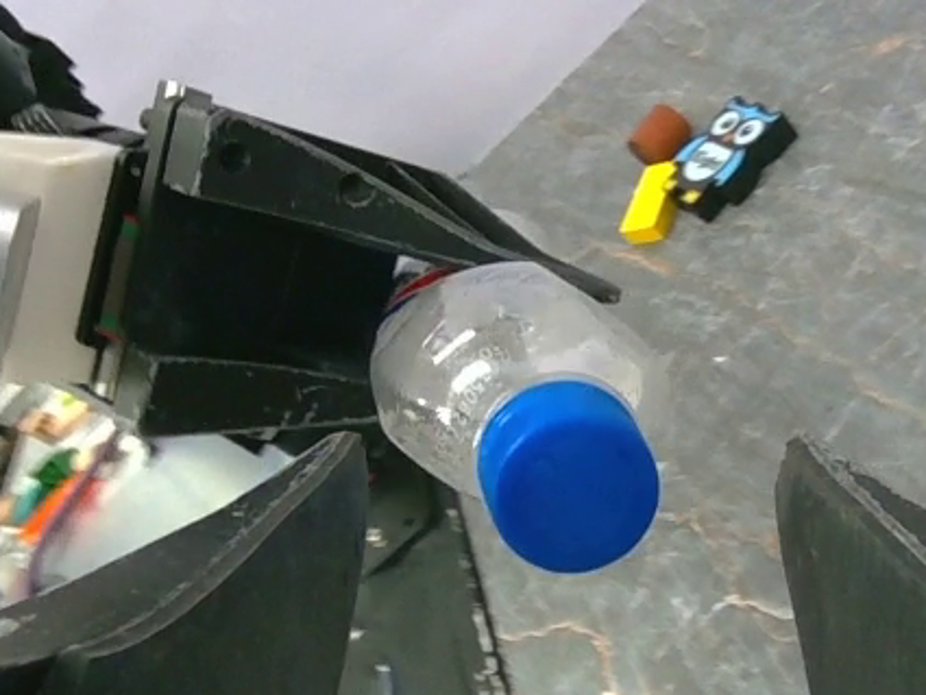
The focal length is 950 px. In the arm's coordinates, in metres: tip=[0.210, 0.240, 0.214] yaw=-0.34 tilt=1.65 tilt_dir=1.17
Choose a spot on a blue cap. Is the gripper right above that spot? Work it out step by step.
Blue cap: at (569, 476)
Where the gripper would land: (611, 481)
Gap right in the picture: about -0.005 m
Gap up in the picture: about 0.001 m
Picture right, in the arm's axes = (cos(yaw), sin(yaw)) = (cos(-0.34), sin(-0.34)) = (0.943, -0.333)
Picture up, in the arm's axes = (-sin(yaw), cos(yaw)) = (0.333, 0.943)
Move = gap right * picture right + gap up * picture up = -0.005 * (0.943, -0.333) + 0.001 * (0.333, 0.943) = (-0.004, 0.003) m
Target = tip + move = (0.210, 0.240) + (-0.004, 0.003) = (0.206, 0.243) m
Distance to move = sqrt((-0.004)^2 + 0.003^2) = 0.005 m
Lined up (within 0.02 m)? 0.005 < 0.02, so yes
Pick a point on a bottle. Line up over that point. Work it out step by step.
Bottle: at (473, 362)
Where the gripper would land: (611, 481)
Gap right in the picture: about -0.031 m
Gap up in the picture: about 0.044 m
Picture right, in the arm's axes = (cos(yaw), sin(yaw)) = (cos(-0.34), sin(-0.34)) = (0.943, -0.333)
Picture up, in the arm's axes = (-sin(yaw), cos(yaw)) = (0.333, 0.943)
Move = gap right * picture right + gap up * picture up = -0.031 * (0.943, -0.333) + 0.044 * (0.333, 0.943) = (-0.015, 0.052) m
Target = tip + move = (0.210, 0.240) + (-0.015, 0.052) = (0.195, 0.292) m
Distance to move = sqrt((-0.015)^2 + 0.052^2) = 0.054 m
Already lined up (within 0.02 m)? 0.054 >= 0.02, so no
